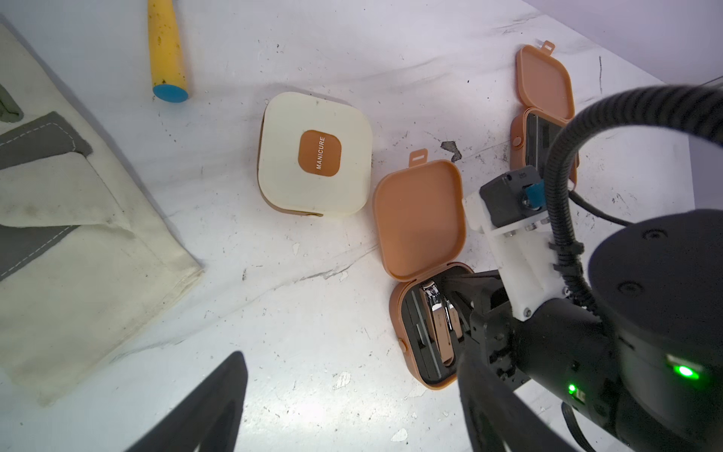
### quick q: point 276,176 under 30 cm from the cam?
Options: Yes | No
Yes

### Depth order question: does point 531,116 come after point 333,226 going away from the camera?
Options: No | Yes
Yes

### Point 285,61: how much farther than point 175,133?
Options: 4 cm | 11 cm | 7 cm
4 cm

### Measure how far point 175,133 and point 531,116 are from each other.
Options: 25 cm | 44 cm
44 cm

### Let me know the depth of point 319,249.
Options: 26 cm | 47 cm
26 cm

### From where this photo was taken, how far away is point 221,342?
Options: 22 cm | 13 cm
22 cm

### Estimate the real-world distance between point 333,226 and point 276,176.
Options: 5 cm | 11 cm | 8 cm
8 cm

